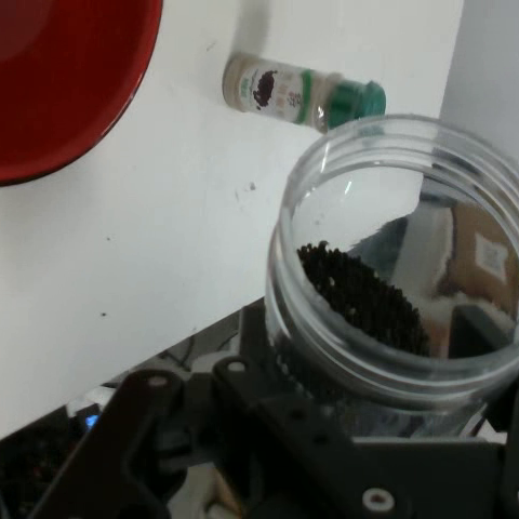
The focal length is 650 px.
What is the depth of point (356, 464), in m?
0.100
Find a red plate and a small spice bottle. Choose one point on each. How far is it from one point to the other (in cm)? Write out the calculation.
Red plate: pixel (22, 81), depth ≈ 27.3 cm
Small spice bottle: pixel (300, 96), depth ≈ 40.5 cm
Offset across the image ≈ 12.6 cm
Depth offset = 40.5 - 27.3 = 13.2 cm
Distance = √(offset across the image² + depth offset²) = √(12.6² + 13.2²) = 18.2 cm
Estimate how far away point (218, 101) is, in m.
0.435
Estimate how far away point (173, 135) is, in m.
0.408
